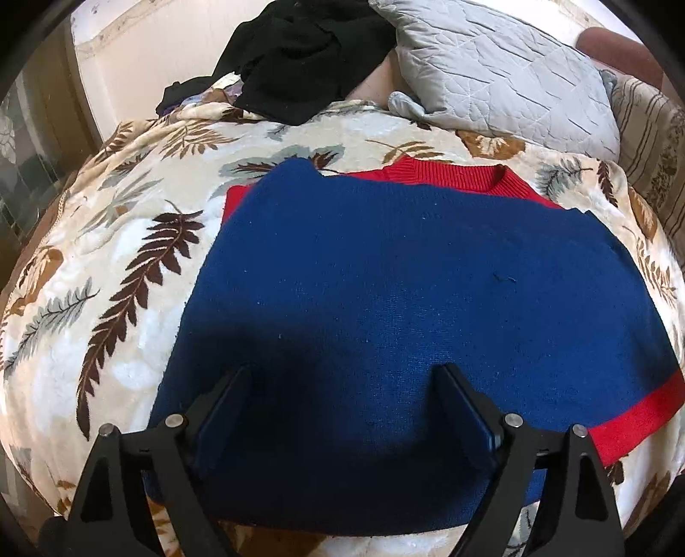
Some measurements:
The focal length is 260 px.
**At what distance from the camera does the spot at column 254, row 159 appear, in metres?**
0.275 m.

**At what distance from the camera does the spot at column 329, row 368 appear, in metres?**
0.111 m.

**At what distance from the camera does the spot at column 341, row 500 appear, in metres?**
0.083 m.

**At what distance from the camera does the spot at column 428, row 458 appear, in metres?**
0.089 m.

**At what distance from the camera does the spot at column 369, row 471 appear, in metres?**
0.088 m.

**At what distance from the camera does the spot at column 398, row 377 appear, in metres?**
0.108 m.

